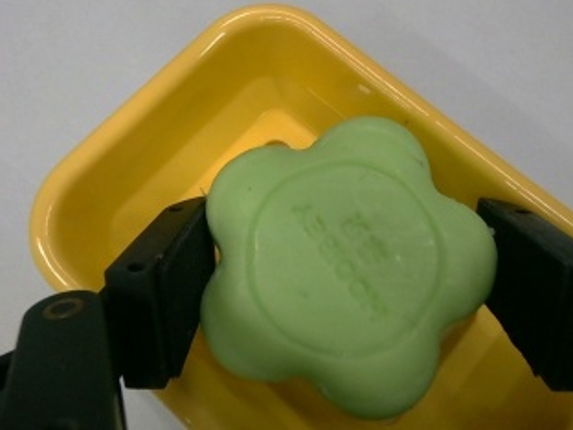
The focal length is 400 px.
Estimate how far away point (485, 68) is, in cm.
14.2
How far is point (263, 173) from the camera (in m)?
0.073
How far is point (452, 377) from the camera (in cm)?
11.0
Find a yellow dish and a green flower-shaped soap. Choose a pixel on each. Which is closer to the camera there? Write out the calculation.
Yellow dish: at (101, 173), depth ≈ 9.9 cm
Green flower-shaped soap: at (346, 269), depth ≈ 6.7 cm
Depths: 6.7 < 9.9
Answer: green flower-shaped soap
